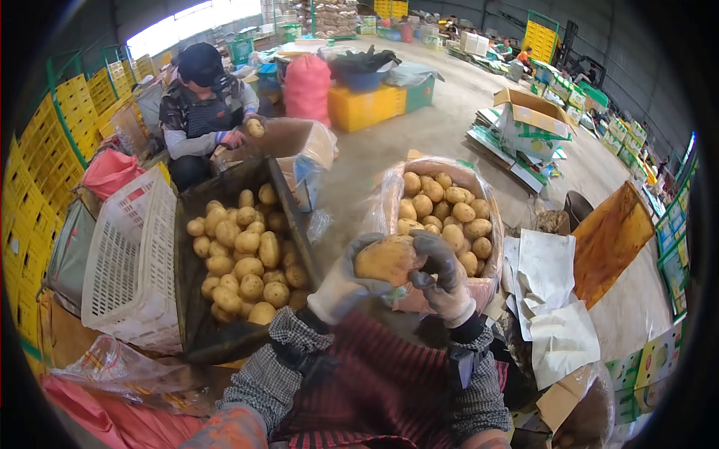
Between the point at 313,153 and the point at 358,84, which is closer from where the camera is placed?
the point at 313,153

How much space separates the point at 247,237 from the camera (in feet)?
2.063

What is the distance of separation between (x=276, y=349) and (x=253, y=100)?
1.138 m

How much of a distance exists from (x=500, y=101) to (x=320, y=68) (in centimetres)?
118.7

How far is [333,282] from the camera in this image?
32.3 cm

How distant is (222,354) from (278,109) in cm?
184.1

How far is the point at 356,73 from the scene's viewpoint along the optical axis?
4.155ft

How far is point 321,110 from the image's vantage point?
130.7 centimetres

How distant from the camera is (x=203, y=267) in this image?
2.198 feet

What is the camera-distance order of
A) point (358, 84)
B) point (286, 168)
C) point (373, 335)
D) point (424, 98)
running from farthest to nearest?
point (424, 98) → point (358, 84) → point (286, 168) → point (373, 335)

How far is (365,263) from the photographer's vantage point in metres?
0.329

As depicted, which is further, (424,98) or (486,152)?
(424,98)

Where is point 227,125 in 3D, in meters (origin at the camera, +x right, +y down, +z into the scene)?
(-0.609, -0.495, 0.912)

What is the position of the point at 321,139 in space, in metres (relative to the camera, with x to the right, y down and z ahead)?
(-0.141, -0.386, 0.951)

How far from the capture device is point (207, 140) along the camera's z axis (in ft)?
2.502

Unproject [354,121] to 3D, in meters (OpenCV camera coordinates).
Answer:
(0.003, -0.741, 1.488)

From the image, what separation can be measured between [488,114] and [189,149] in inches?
80.86

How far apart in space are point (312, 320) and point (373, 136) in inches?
56.97

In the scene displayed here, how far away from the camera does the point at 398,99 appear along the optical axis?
155.3cm

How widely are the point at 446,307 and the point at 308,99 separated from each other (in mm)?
1338

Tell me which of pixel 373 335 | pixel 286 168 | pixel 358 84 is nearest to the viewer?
pixel 373 335

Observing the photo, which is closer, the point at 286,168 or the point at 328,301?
the point at 328,301

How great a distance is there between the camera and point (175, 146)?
691mm
